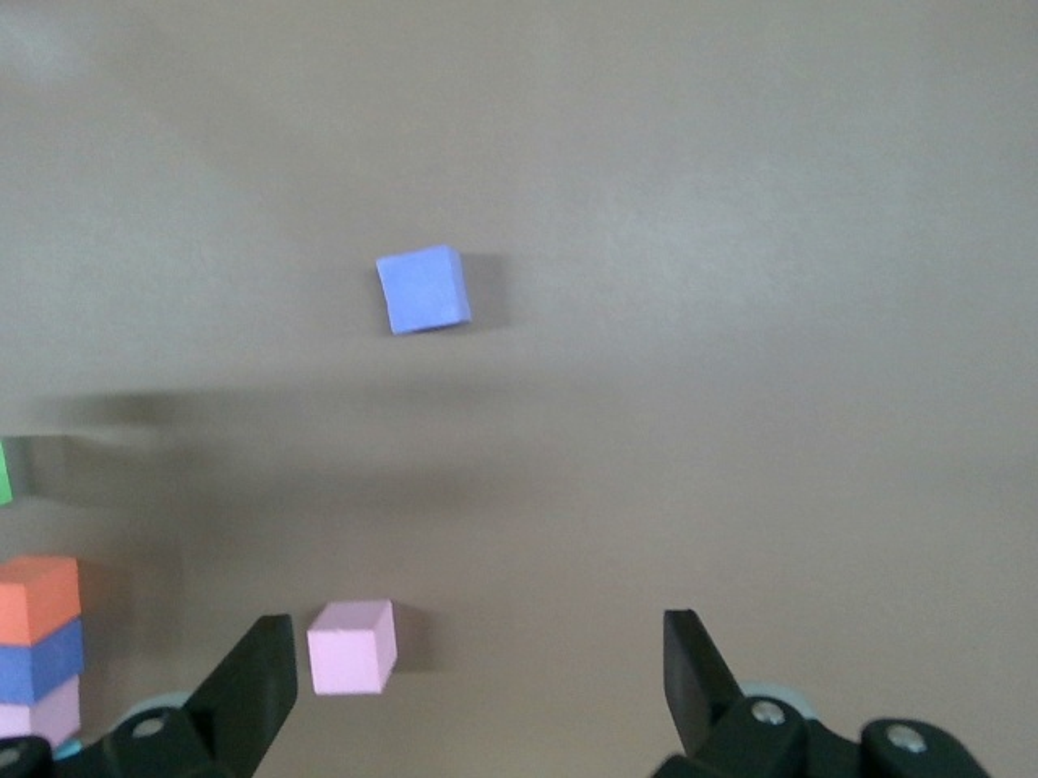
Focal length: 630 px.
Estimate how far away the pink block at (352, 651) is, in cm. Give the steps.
True size ≈ 8.1 cm
Endpoints: (350, 601), (354, 692)
Apparent size = √((354 - 350)² + (692 - 601)²) = 91 px
Depth = focal length × true size / apparent size = 630 × 8.1 / 91 = 56.1 cm
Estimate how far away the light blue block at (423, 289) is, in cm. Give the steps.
True size ≈ 6.2 cm
Endpoints: (416, 251), (432, 328)
Apparent size = √((432 - 416)² + (328 - 251)²) = 79 px
Depth = focal length × true size / apparent size = 630 × 6.2 / 79 = 49.4 cm
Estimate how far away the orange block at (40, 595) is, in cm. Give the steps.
True size ≈ 7.9 cm
Endpoints: (40, 556), (40, 639)
Apparent size = 639 - 556 = 83 px
Depth = focal length × true size / apparent size = 630 × 7.9 / 83 = 60.0 cm
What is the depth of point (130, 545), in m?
0.62
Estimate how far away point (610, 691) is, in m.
0.60
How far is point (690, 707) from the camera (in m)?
0.13
